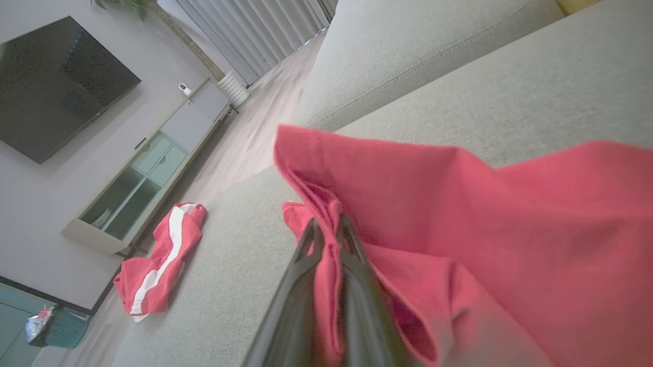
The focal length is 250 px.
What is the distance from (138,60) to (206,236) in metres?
3.159

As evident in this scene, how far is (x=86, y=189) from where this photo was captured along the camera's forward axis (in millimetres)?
1918

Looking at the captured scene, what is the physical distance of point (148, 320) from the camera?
1.247 ft

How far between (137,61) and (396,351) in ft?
11.501

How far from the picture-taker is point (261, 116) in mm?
2296

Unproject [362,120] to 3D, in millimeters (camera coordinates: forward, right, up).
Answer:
(361, 52, 120)

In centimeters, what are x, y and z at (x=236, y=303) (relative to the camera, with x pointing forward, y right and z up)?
(26.2, -9.4, -10.4)

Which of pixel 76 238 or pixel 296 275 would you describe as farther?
pixel 76 238

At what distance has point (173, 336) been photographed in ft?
0.997

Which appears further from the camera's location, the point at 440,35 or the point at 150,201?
the point at 150,201

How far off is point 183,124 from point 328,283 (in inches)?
109.33

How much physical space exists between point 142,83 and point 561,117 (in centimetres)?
334.0

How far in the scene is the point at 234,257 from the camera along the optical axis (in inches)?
12.56

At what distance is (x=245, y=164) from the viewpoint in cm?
174.5

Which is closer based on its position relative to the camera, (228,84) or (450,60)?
(450,60)

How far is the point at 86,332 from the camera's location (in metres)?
1.631

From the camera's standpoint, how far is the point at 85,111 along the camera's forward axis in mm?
1960
